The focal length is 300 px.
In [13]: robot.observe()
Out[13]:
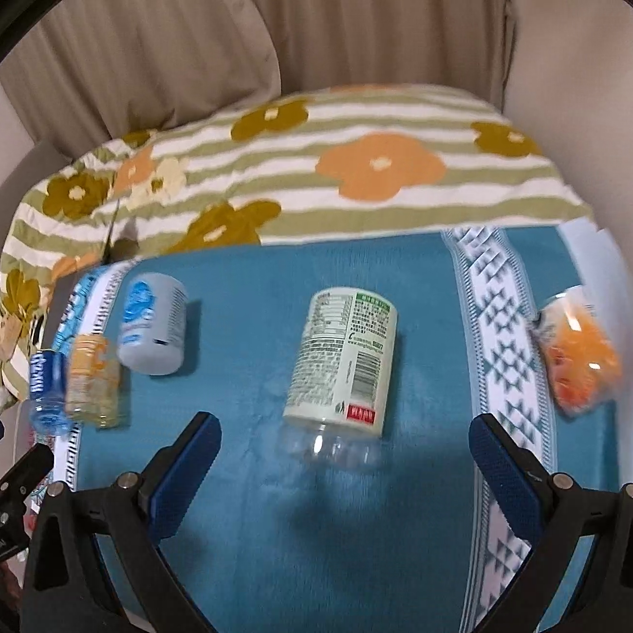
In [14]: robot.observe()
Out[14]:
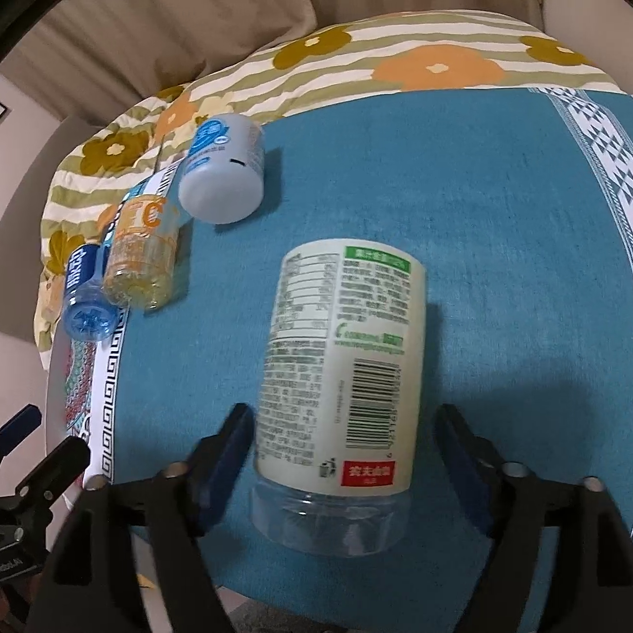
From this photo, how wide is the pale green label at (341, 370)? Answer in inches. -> Roughly 2.1 inches
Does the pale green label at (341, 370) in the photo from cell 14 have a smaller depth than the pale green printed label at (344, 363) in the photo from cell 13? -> Yes
